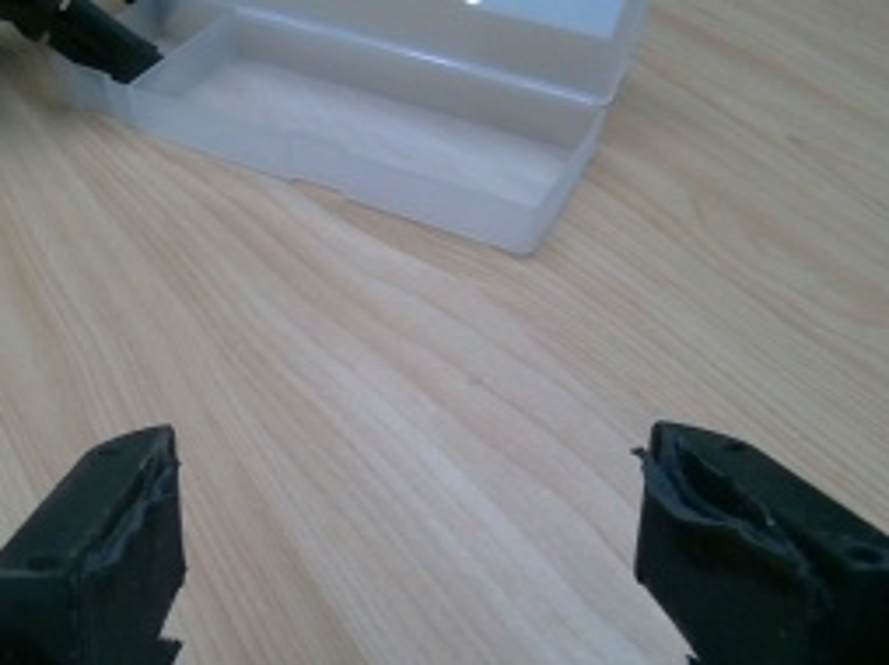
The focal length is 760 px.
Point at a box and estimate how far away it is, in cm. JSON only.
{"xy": [421, 103], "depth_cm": 31.6}
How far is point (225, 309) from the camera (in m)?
0.25
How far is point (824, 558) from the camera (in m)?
0.07
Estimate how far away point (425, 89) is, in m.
0.31
